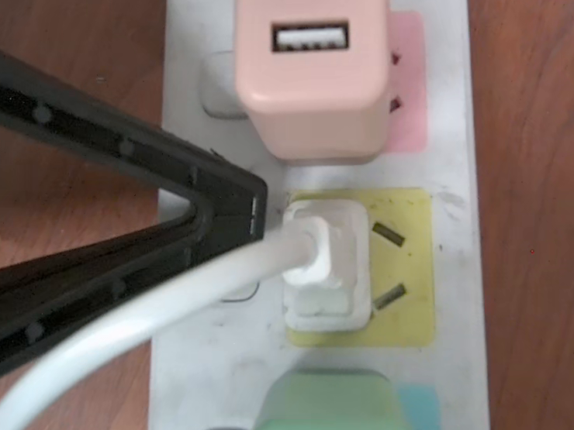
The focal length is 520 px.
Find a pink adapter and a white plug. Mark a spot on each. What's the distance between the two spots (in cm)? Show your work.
Pink adapter: at (311, 46), depth: about 8.4 cm
White plug: at (326, 288), depth: about 10.8 cm
Offset across the image: about 4.1 cm
Depth offset = 10.8 - 8.4 = 2.4 cm
Distance = sqrt(offset across the image^2 + depth offset^2) = sqrt(4.1^2 + 2.4^2) = 4.8 cm
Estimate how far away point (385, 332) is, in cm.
11.8
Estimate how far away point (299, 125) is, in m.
0.091
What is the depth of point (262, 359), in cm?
11.9
